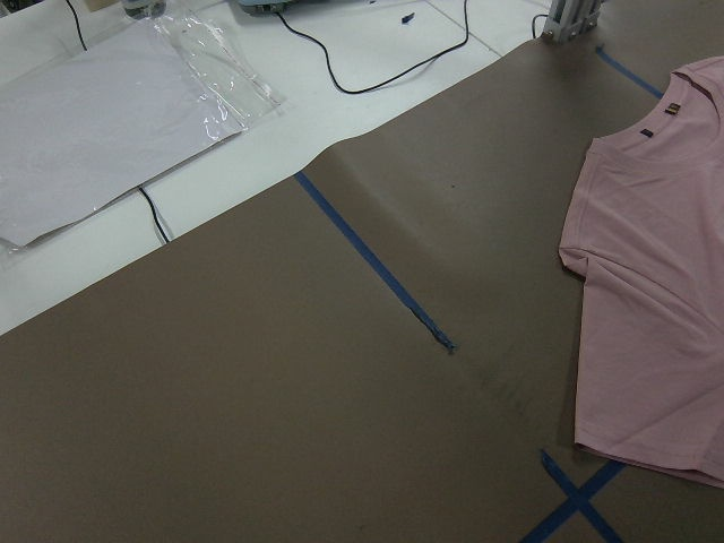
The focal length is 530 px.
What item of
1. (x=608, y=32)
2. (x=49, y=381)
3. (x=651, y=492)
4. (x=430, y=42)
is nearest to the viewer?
(x=651, y=492)

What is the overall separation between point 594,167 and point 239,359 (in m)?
0.409

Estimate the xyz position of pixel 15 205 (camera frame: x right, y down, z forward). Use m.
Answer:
(-0.452, -0.090, 0.682)

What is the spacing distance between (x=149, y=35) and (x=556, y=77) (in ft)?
2.077

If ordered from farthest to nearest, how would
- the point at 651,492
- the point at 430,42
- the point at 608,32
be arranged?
the point at 430,42
the point at 608,32
the point at 651,492

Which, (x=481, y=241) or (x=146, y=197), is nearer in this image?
(x=481, y=241)

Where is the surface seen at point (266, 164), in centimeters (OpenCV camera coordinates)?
(-13.0, -14.9, 71.1)

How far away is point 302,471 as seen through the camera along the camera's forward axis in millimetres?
413

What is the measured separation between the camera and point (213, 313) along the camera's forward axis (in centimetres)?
48.5

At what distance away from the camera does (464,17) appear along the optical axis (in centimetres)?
85.6

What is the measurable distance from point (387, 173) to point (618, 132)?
259 mm

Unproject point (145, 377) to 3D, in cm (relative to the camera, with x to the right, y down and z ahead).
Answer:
(-18.8, 8.9, 45.7)

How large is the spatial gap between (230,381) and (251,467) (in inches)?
2.96

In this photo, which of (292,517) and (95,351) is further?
(95,351)

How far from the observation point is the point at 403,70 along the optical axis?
2.615ft

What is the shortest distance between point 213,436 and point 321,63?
0.597 metres

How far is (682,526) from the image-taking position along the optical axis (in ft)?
1.258

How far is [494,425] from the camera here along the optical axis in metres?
0.425

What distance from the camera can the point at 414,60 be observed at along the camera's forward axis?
31.81 inches

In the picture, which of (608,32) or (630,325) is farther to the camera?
(608,32)

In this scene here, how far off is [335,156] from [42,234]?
1.281ft

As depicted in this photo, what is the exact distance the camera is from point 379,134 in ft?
1.933

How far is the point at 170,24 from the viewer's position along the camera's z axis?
0.866 metres
